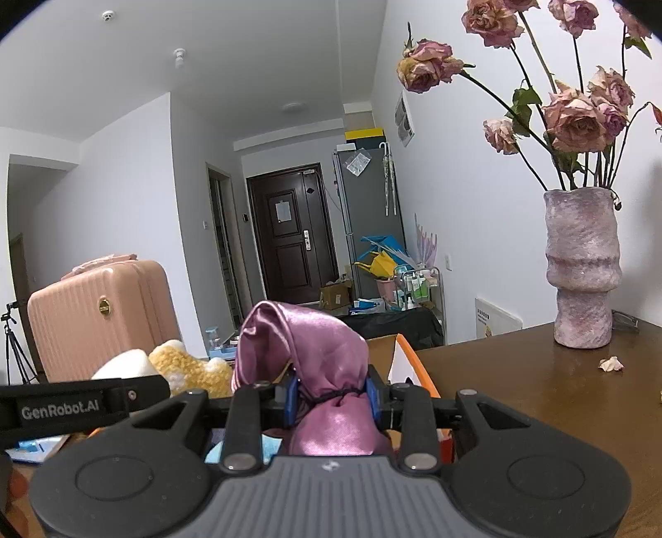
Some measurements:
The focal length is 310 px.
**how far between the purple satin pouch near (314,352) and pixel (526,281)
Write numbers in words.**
Thirty-nine inches.

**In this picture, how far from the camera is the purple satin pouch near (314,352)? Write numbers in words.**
Five inches.

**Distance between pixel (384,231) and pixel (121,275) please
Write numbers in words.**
One hundred six inches.

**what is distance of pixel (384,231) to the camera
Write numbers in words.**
One hundred thirteen inches.

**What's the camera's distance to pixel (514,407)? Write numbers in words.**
Eleven inches.

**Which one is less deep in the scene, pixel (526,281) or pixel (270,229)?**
Pixel (526,281).

